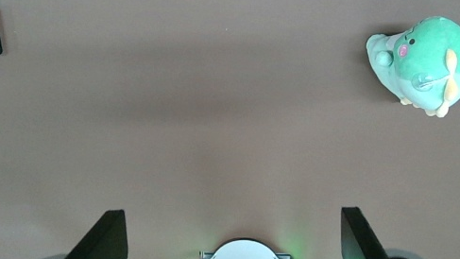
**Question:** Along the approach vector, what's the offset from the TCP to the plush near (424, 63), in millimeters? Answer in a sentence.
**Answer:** The approach-axis offset between the TCP and the plush near (424, 63) is 306 millimeters.

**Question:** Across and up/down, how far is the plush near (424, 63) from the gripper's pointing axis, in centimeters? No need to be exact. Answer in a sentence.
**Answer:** The alignment correction needed for the plush near (424, 63) in the gripper's own frame is 23 centimeters right and 5 centimeters up.

